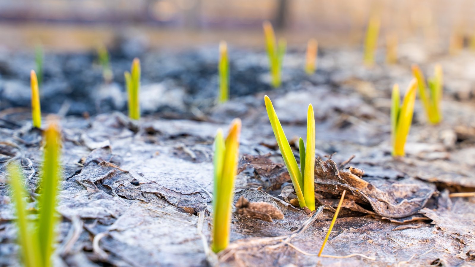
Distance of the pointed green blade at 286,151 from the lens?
Approximately 267 millimetres.

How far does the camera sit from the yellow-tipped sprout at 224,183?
Approximately 220 millimetres.

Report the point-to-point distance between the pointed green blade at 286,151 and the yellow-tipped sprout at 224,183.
Approximately 58 millimetres.

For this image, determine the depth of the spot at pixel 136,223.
Approximately 253 millimetres.

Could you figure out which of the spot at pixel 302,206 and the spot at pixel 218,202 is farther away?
The spot at pixel 302,206.

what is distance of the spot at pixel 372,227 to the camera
Approximately 291 millimetres.

